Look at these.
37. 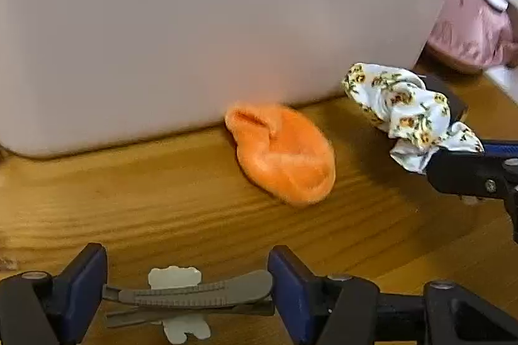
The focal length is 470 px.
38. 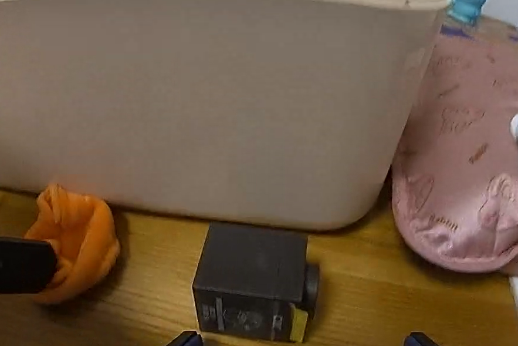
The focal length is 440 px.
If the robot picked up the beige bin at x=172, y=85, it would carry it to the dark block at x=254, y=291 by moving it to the right in the frame.
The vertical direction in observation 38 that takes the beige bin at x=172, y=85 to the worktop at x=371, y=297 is down.
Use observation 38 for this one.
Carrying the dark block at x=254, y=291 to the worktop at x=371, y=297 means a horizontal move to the right in the frame.
